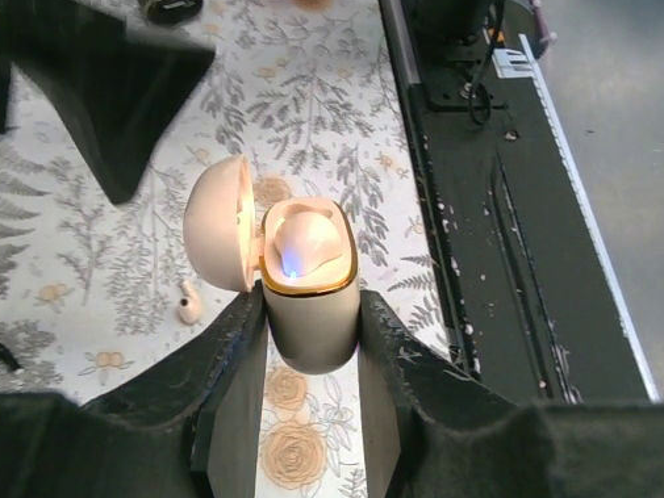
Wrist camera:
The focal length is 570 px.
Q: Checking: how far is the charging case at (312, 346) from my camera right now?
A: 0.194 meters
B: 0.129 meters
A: B
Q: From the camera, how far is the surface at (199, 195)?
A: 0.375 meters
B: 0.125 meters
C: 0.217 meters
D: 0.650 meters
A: B
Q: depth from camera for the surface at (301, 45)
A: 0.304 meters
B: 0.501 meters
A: B
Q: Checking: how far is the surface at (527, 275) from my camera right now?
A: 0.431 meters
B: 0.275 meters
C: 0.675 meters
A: A
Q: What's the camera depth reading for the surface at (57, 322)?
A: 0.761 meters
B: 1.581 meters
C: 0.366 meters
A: C
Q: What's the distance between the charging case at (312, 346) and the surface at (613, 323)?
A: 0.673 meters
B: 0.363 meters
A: B
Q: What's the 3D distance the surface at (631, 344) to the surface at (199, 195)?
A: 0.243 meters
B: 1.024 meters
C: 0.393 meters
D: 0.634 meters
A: C
